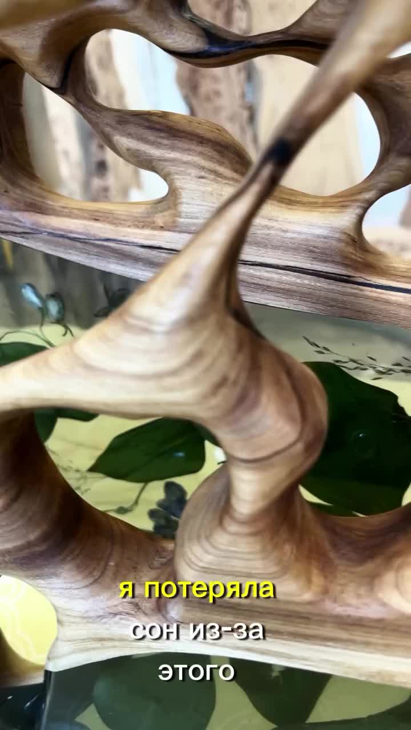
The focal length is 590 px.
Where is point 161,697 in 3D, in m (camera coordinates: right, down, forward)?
(-0.02, 0.18, 0.32)

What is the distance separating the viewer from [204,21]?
282 millimetres

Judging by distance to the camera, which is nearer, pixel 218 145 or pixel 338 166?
pixel 218 145

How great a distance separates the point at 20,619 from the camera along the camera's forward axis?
474 millimetres

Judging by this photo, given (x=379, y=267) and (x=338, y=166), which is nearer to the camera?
(x=379, y=267)

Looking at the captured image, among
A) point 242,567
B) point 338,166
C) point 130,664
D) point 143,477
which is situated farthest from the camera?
point 338,166

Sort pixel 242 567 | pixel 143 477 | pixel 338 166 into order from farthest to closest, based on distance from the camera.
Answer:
pixel 338 166 → pixel 143 477 → pixel 242 567

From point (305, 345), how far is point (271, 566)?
184 mm

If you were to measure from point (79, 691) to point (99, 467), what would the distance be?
0.53ft

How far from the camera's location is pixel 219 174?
32cm

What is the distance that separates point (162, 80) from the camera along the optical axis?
0.71 m

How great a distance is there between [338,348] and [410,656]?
186mm

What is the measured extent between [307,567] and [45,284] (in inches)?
11.8

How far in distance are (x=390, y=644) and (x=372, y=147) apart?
2.03ft

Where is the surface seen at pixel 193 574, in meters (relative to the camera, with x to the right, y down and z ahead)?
(0.00, 0.09, 0.24)

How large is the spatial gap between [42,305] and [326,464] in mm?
243

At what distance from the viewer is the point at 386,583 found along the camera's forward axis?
244mm

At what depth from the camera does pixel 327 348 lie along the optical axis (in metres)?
0.38

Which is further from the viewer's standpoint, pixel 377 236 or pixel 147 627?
pixel 377 236

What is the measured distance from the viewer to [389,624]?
0.81ft

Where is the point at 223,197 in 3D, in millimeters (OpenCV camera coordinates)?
(10, -89, 315)

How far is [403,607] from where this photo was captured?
24 cm

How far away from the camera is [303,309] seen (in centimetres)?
34
